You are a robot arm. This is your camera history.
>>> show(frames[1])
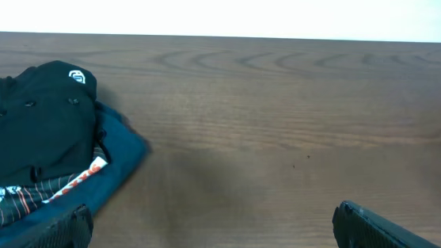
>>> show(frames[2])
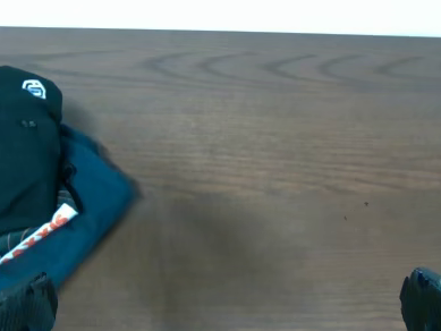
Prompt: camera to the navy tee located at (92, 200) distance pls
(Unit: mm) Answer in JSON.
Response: {"estimate_mm": 362}

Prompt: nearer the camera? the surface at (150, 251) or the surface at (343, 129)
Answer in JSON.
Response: {"estimate": "surface at (150, 251)"}

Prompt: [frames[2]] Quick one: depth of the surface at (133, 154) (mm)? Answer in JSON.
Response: {"estimate_mm": 489}

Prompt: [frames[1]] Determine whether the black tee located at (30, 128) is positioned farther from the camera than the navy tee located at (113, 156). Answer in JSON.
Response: {"estimate": false}

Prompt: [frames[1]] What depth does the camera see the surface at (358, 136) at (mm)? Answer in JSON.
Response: {"estimate_mm": 517}

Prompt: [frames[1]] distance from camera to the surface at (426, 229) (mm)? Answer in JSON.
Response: {"estimate_mm": 414}

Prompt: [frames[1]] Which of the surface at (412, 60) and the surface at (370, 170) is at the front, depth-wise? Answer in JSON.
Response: {"estimate": "surface at (370, 170)"}

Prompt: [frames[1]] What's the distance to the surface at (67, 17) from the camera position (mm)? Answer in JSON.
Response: {"estimate_mm": 597}

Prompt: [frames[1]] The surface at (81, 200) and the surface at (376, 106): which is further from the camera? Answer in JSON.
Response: {"estimate": "surface at (376, 106)"}

